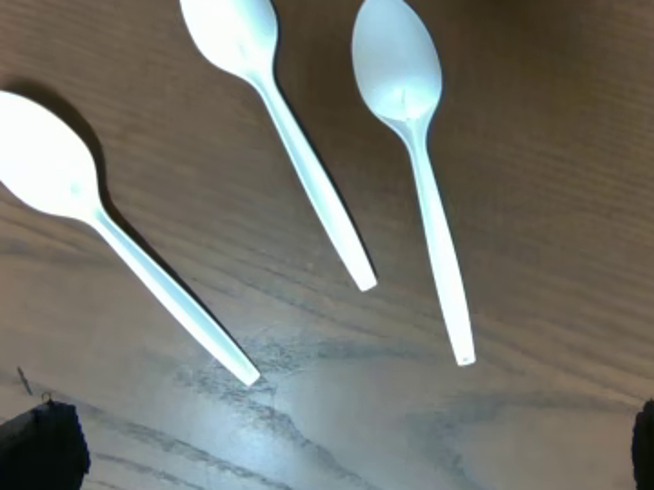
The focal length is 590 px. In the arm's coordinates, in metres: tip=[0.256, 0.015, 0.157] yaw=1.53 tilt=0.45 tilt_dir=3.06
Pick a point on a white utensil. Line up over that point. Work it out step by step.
White utensil: pixel (231, 24)
Going straight down, the gripper lands at: (340, 299)
Error right in the image ~ -0.049 m
Error up in the image ~ 0.120 m
Image right, in the arm's axes = (cos(yaw), sin(yaw)) = (cos(1.53), sin(1.53)) = (0.041, 0.999)
Image up, in the arm's axes = (-sin(yaw), cos(yaw)) = (-0.999, 0.041)
Move = error right * image right + error up * image up = -0.049 * (0.041, 0.999) + 0.120 * (-0.999, 0.041) = (-0.122, -0.044) m
Goal = tip + move = (0.256, 0.015) + (-0.122, -0.044) = (0.134, -0.029) m
Length of the move = sqrt((-0.122)**2 + (-0.044)**2) = 0.130 m
Lined up before the move (within 0.02 m)? 0.130 >= 0.02, so no
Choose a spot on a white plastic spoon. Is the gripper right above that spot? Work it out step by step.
White plastic spoon: pixel (33, 151)
Going straight down, the gripper lands at: (340, 299)
Error right in the image ~ -0.135 m
Error up in the image ~ 0.064 m
Image right, in the arm's axes = (cos(yaw), sin(yaw)) = (cos(1.53), sin(1.53)) = (0.041, 0.999)
Image up, in the arm's axes = (-sin(yaw), cos(yaw)) = (-0.999, 0.041)
Move = error right * image right + error up * image up = -0.135 * (0.041, 0.999) + 0.064 * (-0.999, 0.041) = (-0.069, -0.132) m
Goal = tip + move = (0.256, 0.015) + (-0.069, -0.132) = (0.187, -0.117) m
Length of the move = sqrt((-0.069)**2 + (-0.132)**2) = 0.149 m
Lined up (within 0.02 m)? 0.149 >= 0.02, so no
